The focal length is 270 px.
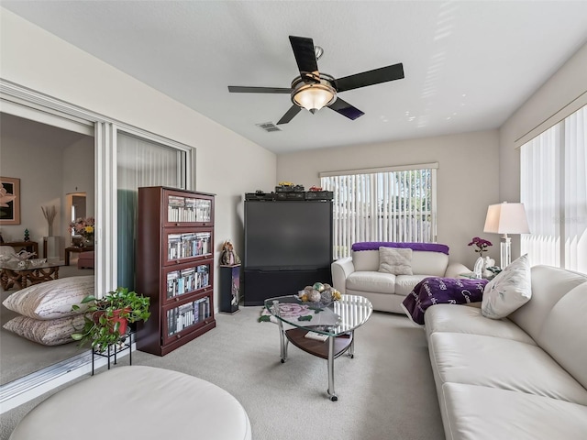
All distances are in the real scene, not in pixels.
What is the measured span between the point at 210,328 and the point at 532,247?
3.71 meters

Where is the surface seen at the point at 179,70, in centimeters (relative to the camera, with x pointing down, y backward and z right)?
(-134, -237, -102)

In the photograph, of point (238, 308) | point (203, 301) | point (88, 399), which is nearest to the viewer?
point (88, 399)

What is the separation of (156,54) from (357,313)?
2.67 metres

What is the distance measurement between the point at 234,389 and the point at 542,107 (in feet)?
12.4

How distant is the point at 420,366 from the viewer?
7.26 ft

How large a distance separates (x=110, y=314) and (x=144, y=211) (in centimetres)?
101

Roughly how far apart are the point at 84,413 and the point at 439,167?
4696mm

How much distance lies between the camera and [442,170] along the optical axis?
164 inches

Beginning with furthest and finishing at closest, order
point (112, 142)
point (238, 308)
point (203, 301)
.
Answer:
point (238, 308), point (203, 301), point (112, 142)

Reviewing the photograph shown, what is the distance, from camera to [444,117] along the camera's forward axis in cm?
343

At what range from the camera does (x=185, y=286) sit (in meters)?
2.79

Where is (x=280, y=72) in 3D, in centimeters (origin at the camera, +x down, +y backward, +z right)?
(-132, -238, -12)

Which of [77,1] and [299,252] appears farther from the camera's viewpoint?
[299,252]

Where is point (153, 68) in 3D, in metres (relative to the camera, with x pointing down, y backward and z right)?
(-1.34, -2.34, -1.24)

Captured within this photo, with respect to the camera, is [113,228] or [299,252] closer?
[113,228]

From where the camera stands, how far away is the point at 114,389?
4.11 ft

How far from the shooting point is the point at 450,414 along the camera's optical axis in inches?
42.6

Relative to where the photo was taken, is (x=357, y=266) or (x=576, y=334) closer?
(x=576, y=334)

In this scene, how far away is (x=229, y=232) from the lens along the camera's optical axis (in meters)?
4.02

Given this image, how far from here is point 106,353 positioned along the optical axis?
2.29 metres

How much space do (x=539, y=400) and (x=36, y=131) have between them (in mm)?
4029

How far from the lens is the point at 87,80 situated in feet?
7.03
